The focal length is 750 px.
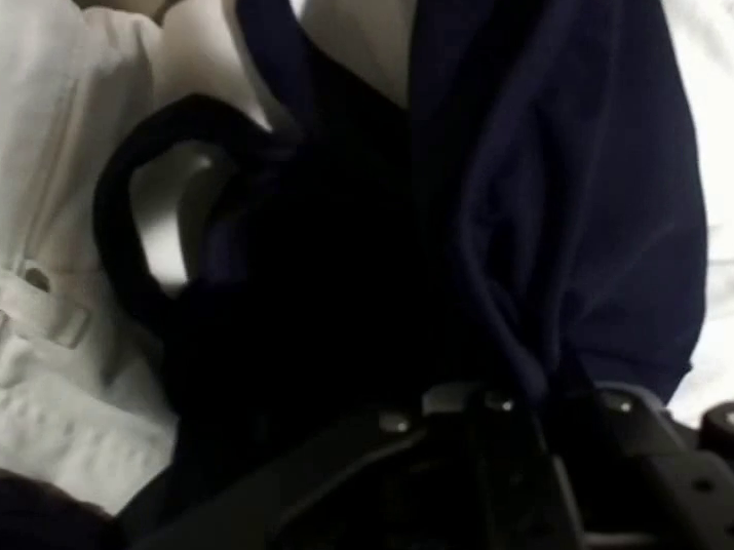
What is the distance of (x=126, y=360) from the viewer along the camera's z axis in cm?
25.1

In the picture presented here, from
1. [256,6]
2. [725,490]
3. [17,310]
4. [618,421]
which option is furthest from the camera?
[17,310]

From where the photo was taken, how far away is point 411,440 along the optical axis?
118mm

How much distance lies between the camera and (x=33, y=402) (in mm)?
248

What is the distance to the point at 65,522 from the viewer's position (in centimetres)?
23.8

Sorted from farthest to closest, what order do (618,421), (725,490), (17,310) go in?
(17,310), (618,421), (725,490)

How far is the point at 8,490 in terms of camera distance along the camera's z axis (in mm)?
235

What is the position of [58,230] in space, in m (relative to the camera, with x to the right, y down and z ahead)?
(-0.094, -0.013, 0.233)

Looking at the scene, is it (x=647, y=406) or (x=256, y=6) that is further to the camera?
(x=256, y=6)

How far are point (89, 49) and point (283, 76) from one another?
7.1 cm

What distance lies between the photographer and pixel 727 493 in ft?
0.31

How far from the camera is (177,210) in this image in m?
0.23

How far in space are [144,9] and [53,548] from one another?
0.599ft

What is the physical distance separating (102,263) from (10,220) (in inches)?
1.12

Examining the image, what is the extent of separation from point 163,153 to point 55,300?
57 mm

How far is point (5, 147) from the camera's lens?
22.3 centimetres

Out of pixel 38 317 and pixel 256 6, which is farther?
pixel 38 317

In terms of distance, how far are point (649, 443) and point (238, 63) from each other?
15.7cm

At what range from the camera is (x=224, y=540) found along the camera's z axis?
93 millimetres

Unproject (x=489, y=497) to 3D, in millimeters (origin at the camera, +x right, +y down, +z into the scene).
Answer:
(15, 28, 94)

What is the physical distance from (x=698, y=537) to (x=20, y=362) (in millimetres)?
220

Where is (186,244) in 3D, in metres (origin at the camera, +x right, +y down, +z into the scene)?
(-0.056, -0.009, 0.234)

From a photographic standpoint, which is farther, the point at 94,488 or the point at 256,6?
the point at 94,488
